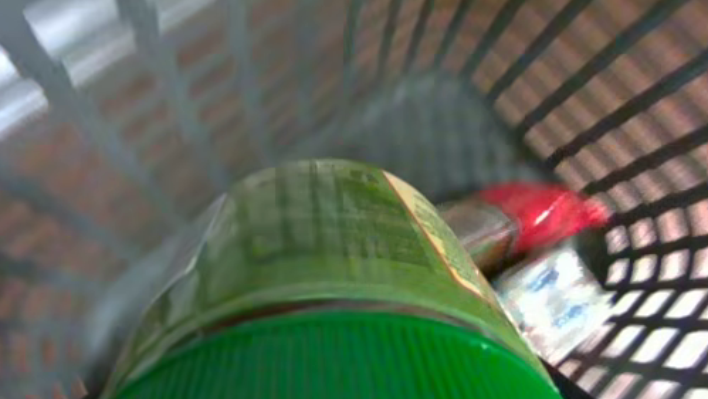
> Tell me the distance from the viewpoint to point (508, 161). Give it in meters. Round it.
It's roughly 0.38 m from the lens.
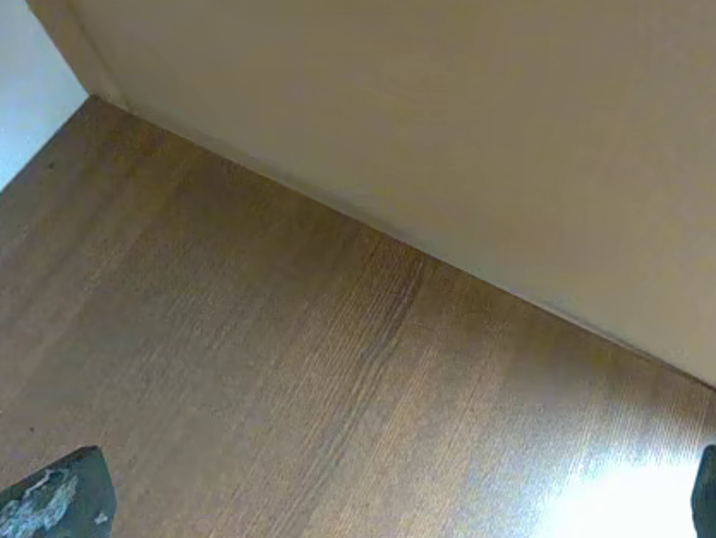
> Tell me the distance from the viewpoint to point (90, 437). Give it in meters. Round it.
It's roughly 0.49 m from the lens.
